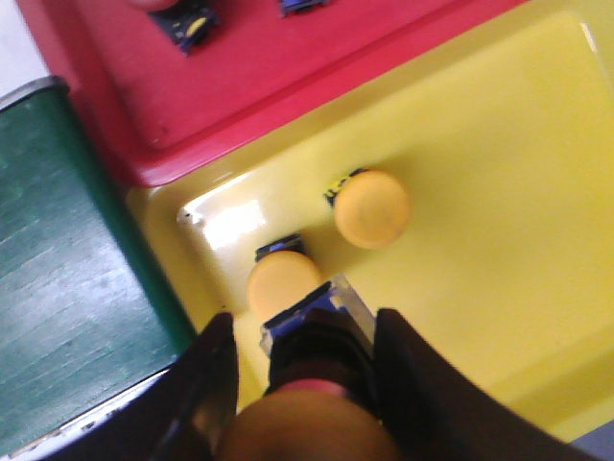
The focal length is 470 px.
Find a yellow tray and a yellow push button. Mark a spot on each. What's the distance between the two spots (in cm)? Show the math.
Yellow tray: at (493, 125), depth: about 29.9 cm
Yellow push button: at (371, 202), depth: about 22.9 cm
Difference in the image plane: about 10.0 cm
Depth difference = 29.9 - 22.9 = 7.0 cm
Straight-line distance = sqrt(difference in the image plane^2 + depth difference^2) = sqrt(10.0^2 + 7.0^2) = 12.2 cm
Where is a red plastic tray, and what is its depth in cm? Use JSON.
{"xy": [163, 110], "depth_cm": 29.9}
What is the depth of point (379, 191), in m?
0.228
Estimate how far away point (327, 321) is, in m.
0.120
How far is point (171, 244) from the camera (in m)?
0.275
